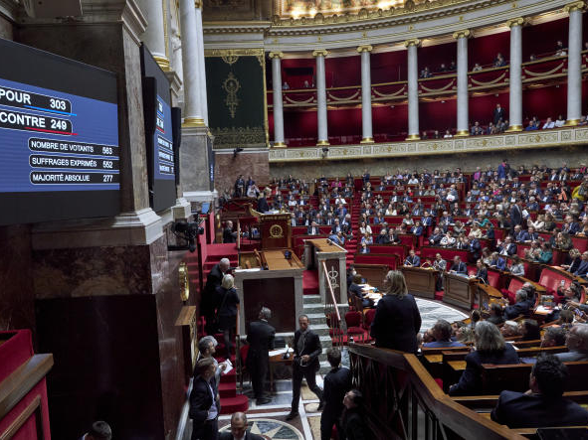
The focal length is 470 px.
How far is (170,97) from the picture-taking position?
19.3 feet

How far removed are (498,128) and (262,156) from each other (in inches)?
486

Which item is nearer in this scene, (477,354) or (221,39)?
(477,354)

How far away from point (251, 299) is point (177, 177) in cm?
372

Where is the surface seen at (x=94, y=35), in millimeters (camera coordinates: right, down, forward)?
(-1545, -1429, 3637)

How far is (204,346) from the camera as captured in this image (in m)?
5.56

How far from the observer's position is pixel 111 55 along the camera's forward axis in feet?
12.0

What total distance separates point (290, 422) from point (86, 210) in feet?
15.3

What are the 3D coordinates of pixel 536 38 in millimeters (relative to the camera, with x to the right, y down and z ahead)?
(13406, -10058, 26361)

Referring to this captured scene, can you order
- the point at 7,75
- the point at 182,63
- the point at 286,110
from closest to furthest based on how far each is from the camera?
the point at 7,75
the point at 182,63
the point at 286,110

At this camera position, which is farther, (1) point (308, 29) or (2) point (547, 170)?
(1) point (308, 29)

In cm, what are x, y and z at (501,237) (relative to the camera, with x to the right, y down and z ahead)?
(666, 57, 1527)

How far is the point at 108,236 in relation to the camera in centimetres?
368

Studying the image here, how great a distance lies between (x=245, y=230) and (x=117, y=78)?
12.8 meters

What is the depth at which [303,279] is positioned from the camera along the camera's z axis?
1165 centimetres

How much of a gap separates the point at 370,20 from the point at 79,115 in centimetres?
2616

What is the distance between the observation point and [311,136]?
32176 mm

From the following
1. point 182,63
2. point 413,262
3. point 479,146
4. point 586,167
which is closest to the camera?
point 182,63

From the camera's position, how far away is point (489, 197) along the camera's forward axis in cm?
1902

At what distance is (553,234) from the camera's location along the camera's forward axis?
13.3m

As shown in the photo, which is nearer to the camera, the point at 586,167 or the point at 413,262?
the point at 413,262

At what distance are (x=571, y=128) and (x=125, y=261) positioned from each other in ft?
74.6

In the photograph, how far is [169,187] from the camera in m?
5.27
